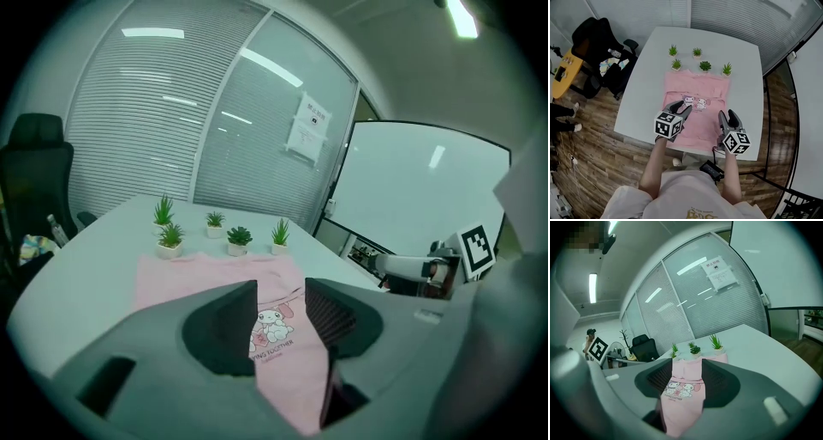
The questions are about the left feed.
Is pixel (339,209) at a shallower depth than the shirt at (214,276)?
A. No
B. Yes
A

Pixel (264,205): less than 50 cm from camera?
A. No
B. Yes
A

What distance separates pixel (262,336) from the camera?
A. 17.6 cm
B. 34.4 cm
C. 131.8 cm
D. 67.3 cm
A

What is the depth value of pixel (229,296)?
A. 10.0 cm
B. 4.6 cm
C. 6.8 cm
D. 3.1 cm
C

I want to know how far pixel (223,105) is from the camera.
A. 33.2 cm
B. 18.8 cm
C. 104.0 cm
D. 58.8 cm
D

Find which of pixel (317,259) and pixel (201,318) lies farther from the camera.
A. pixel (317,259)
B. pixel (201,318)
A

